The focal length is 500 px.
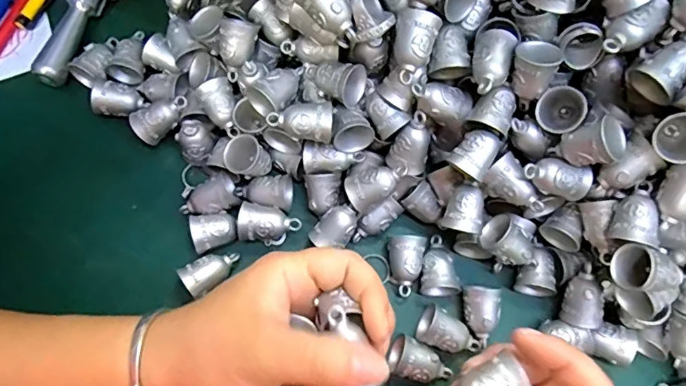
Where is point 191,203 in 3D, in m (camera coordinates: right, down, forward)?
(-0.097, 0.007, 0.322)

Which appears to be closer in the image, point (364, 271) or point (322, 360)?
point (322, 360)

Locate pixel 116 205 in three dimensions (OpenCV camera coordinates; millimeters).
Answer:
(-152, 9, 336)

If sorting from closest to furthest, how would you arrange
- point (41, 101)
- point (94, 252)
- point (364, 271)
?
point (364, 271)
point (94, 252)
point (41, 101)

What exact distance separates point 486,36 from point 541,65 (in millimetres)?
34

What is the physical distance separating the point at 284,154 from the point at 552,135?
0.16 metres

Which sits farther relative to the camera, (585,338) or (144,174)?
(144,174)

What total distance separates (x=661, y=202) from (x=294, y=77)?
215 mm

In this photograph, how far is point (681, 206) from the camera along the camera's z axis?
25.6cm

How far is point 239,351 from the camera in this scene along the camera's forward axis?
0.21 m

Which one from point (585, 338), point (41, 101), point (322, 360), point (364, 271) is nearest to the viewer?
point (322, 360)

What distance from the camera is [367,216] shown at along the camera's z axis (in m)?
0.32

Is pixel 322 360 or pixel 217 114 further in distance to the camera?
pixel 217 114

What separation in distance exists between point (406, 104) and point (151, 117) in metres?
0.16

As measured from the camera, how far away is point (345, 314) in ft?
0.75

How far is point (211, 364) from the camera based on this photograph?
21.1 centimetres

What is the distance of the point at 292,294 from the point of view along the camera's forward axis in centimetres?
24.1

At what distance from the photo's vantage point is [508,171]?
0.939 feet

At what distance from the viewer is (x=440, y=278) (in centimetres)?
30.6

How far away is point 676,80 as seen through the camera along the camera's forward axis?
0.24 m

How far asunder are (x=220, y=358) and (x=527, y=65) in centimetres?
21.1

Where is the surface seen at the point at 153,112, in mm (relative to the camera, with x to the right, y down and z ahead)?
(-123, -53, 326)

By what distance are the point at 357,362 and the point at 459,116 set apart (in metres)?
0.15
